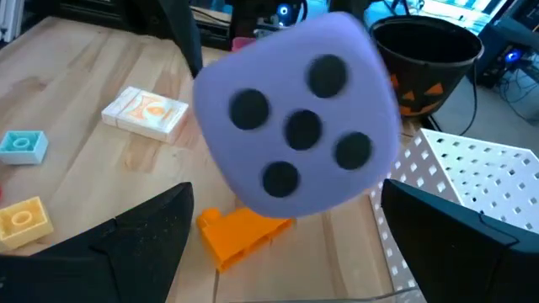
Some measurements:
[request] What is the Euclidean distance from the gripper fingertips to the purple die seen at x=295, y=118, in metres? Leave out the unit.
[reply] 0.031
